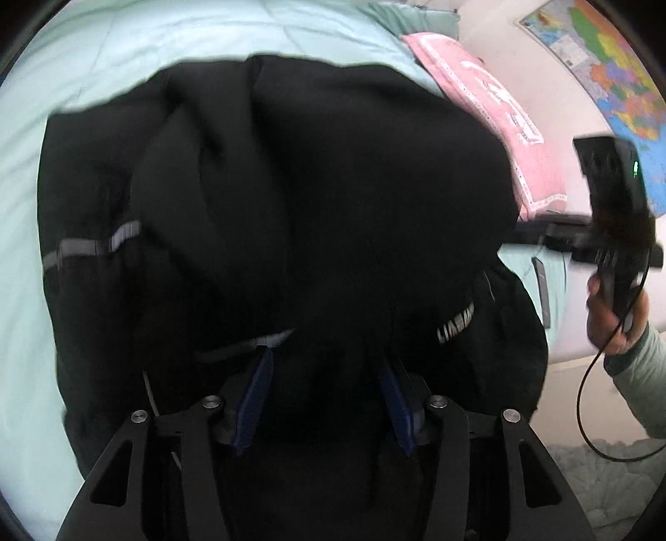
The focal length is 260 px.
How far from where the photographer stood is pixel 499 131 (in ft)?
1.565

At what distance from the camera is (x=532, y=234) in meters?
0.190

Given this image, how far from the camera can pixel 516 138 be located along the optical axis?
0.468 meters

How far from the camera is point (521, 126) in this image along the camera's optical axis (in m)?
0.468

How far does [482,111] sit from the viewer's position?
48.6 cm

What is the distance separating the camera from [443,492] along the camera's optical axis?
0.137 feet

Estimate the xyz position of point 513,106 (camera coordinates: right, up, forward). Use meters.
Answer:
(0.559, 0.537, 0.481)

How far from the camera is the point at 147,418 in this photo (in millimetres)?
62

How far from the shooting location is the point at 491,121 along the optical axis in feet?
1.577

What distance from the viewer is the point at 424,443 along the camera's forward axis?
66 mm

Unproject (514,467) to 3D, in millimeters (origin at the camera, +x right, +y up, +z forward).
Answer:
(52, -51, 44)

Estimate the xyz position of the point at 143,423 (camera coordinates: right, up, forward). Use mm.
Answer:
(-60, -45, 59)
